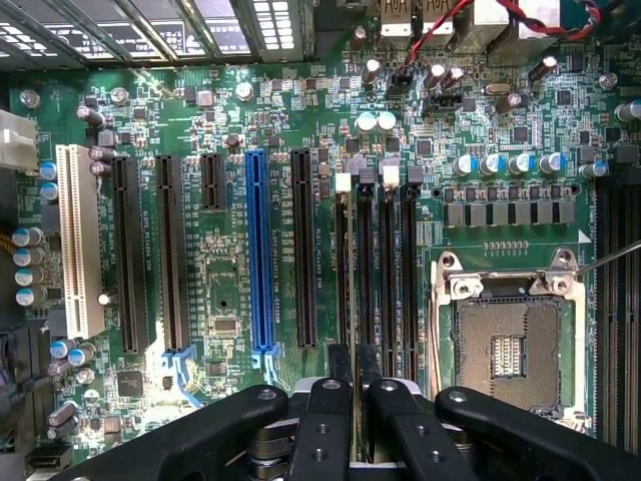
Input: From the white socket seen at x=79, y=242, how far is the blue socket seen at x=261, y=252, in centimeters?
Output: 7.9 cm.
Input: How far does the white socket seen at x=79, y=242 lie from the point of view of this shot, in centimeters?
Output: 17.0 cm.
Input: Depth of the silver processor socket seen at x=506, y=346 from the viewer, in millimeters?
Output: 187 mm.
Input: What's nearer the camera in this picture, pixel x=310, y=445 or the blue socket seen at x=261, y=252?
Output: Pixel x=310, y=445.
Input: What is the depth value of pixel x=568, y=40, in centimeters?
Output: 18.1 cm.
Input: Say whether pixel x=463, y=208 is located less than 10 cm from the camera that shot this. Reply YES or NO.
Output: NO.
